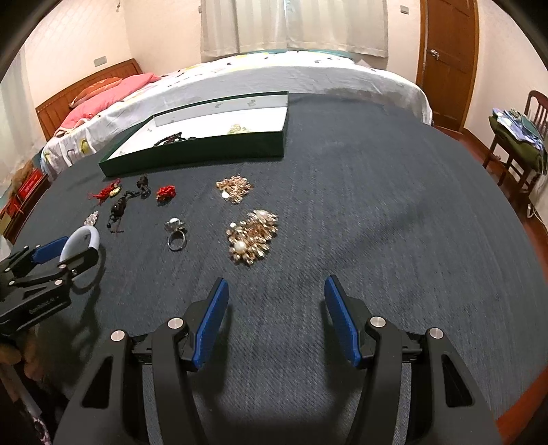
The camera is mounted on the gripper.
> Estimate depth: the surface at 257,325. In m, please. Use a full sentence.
The surface at 257,325 has a depth from the camera of 0.126 m.
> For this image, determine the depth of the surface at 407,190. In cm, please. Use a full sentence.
Seen from the camera, the surface at 407,190 lies at a depth of 19.7 cm.
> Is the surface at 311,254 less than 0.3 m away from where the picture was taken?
Yes
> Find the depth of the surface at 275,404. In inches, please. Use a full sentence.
In camera coordinates, the surface at 275,404 has a depth of 3.6 in.
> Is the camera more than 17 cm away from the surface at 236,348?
No
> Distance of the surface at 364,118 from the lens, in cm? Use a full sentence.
The range from the camera to the surface at 364,118 is 34.4 cm.
